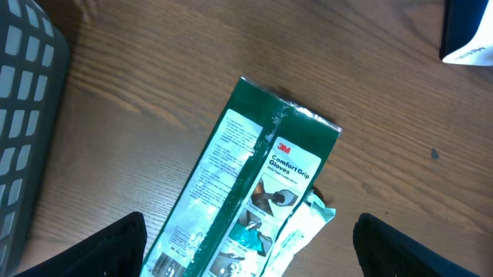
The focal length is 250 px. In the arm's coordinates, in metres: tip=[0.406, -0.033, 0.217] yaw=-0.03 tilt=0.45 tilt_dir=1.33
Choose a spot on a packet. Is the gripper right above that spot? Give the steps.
Packet: pixel (269, 145)
Where the gripper would land: (229, 163)
Gap right in the image ≈ 0.047 m
Gap up in the image ≈ 0.022 m
Image right, in the arm's axes = (cos(yaw), sin(yaw)) = (cos(-0.03), sin(-0.03)) = (1.000, -0.030)
Image up, in the arm's axes = (-sin(yaw), cos(yaw)) = (0.030, 1.000)
Move = gap right × image right + gap up × image up = 0.047 × (1.000, -0.030) + 0.022 × (0.030, 1.000) = (0.048, 0.021) m
New position = tip + move = (0.406, -0.033) + (0.048, 0.021) = (0.454, -0.012) m
Distance to move = √(0.048² + 0.021²) = 0.052 m
Lined up (within 0.02 m)? 0.052 ≥ 0.02, so no
